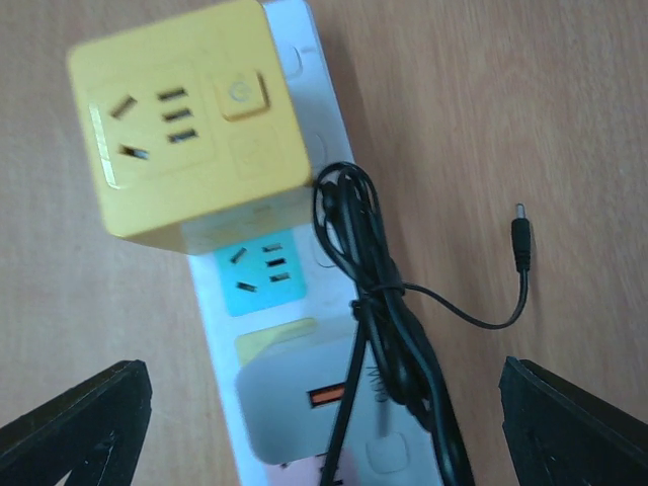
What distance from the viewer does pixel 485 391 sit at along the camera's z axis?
18.5cm

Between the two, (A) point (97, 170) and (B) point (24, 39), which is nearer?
(A) point (97, 170)

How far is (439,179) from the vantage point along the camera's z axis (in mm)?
196

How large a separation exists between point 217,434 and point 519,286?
16.0cm

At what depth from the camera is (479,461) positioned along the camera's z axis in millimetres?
181

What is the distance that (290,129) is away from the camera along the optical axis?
0.354 feet

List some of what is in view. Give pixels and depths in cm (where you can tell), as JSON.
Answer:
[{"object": "bundled thin black cord", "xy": [377, 304]}, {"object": "pale grey charger block", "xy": [289, 405], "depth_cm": 10.7}]

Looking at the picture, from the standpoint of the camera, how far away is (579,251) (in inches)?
7.49

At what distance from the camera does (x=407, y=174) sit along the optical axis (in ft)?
0.644

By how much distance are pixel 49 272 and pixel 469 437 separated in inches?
8.56

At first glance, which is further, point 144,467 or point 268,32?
point 144,467

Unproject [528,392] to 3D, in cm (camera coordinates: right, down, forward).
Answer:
(4.3, 3.1, 8.1)

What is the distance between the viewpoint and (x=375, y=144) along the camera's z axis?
0.651ft

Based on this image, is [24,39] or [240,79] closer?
[240,79]

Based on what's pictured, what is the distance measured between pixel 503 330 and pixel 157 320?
0.166 metres

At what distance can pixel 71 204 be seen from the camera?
0.653ft

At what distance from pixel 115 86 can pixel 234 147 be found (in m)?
0.038

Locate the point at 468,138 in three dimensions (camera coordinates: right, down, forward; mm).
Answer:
(73, -51, 197)
